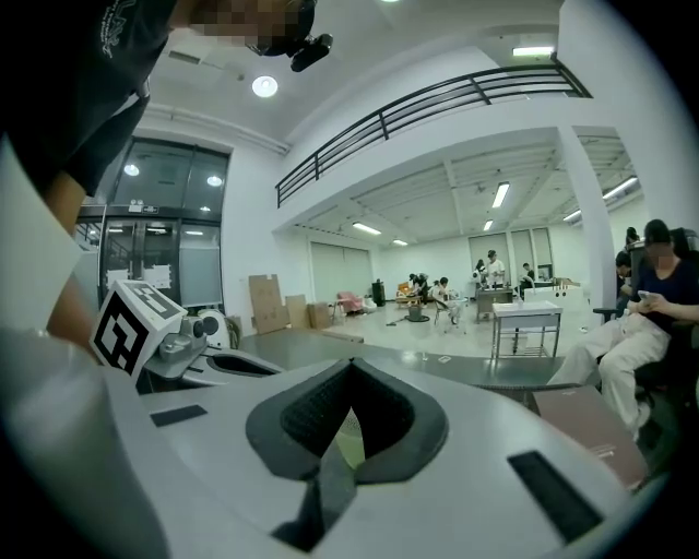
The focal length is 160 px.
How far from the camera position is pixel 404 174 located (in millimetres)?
2100

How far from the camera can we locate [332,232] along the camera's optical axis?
510.0 cm

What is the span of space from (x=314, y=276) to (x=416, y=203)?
3.46m

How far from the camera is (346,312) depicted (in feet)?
18.66

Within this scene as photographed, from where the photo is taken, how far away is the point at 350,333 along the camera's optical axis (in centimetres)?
373.5

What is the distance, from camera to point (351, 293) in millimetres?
5841

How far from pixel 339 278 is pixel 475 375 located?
4.95 meters

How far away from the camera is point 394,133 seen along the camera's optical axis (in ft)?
6.54

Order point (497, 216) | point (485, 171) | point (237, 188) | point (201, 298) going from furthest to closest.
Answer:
point (497, 216), point (237, 188), point (201, 298), point (485, 171)

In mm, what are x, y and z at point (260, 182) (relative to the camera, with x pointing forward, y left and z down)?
(3635, 2316, -2465)

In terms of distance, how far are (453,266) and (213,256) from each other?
741.9 cm

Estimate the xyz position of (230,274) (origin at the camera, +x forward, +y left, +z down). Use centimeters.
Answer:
(313.3, 257.2, -7.5)

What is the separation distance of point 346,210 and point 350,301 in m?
2.95

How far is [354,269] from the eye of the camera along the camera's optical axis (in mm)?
6405

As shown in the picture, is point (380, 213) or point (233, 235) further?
point (380, 213)

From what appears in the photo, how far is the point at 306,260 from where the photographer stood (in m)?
4.66

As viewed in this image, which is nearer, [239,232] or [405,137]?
[405,137]

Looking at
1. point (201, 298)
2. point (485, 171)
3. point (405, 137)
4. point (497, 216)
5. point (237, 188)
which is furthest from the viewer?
point (497, 216)

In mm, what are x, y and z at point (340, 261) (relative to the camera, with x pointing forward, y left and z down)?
(5859, 352, -592)

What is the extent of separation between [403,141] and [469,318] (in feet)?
13.46

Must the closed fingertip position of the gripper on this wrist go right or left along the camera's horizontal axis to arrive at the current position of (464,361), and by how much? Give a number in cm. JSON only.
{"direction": "right", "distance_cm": 116.1}

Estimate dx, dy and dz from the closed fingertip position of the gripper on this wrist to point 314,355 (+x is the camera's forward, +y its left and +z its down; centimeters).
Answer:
(202.6, 49.0, 101.3)

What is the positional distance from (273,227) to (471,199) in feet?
15.54

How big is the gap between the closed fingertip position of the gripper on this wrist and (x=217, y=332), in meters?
1.71

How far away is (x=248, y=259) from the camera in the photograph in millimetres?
3444

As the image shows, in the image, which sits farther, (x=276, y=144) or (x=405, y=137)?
(x=276, y=144)

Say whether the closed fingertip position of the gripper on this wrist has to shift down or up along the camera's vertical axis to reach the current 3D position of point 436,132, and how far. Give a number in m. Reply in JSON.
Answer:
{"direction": "up", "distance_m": 1.797}
